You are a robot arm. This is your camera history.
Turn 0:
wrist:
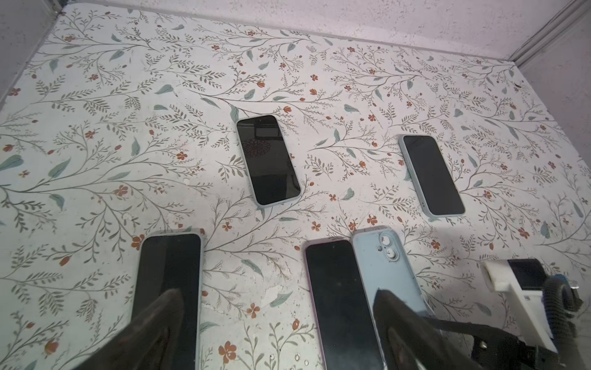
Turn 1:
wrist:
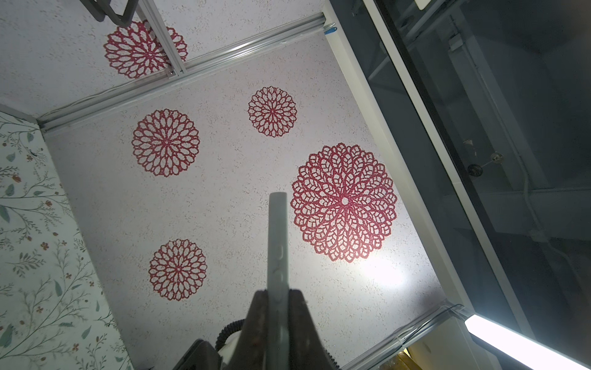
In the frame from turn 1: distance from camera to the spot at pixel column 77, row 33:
0.461 m
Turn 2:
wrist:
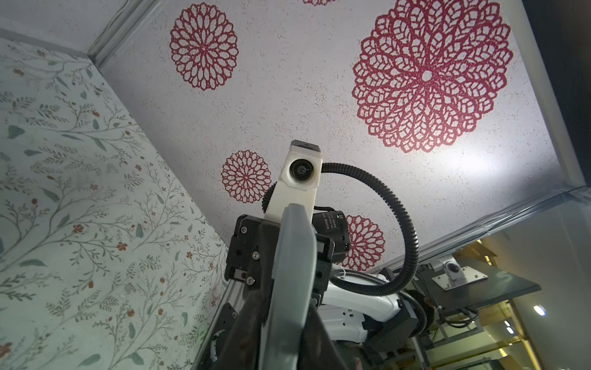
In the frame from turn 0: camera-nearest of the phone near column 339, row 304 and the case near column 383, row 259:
the phone
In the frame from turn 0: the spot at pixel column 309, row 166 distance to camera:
0.348 m
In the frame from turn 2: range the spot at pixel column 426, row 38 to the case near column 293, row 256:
0.693 m
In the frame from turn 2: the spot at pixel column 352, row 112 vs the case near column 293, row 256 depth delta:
0.521 m
